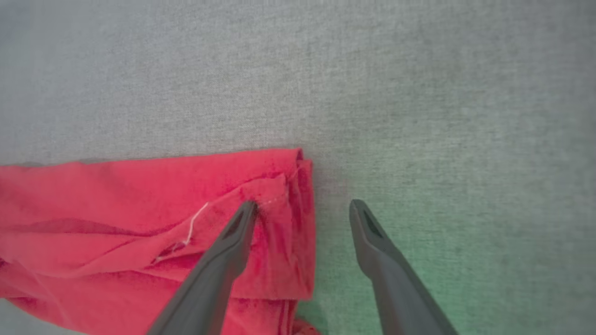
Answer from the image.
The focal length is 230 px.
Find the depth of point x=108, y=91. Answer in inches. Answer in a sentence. Measured from the camera, point x=108, y=91 is 7.0 inches away.
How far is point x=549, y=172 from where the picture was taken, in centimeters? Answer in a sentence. The camera is separated from point x=549, y=172 by 9.1 centimeters.
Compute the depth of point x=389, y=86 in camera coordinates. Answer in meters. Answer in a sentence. In camera coordinates, point x=389, y=86 has a depth of 0.115 meters.
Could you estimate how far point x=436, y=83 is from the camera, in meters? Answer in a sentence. Point x=436, y=83 has a depth from the camera of 0.109 meters.
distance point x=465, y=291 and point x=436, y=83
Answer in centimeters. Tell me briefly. Straight-line distance, point x=465, y=291 to point x=436, y=83: 9.4 centimeters.
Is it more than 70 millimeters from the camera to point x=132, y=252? Yes
